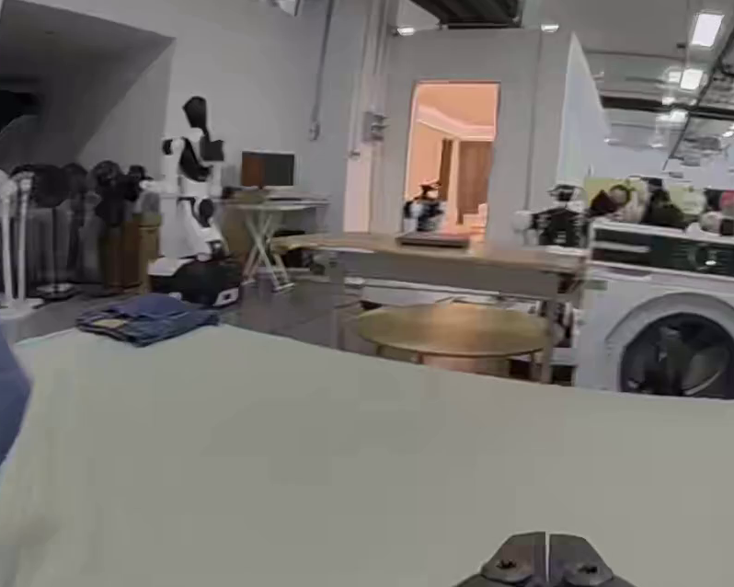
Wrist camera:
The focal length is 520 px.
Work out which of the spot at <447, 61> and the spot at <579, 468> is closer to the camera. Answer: the spot at <579, 468>
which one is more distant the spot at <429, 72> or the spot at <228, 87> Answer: the spot at <429, 72>
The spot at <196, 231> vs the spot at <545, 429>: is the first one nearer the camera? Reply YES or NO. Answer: NO
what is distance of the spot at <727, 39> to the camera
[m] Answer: 5.45 m
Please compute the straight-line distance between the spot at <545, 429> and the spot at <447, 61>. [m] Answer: 6.44 m
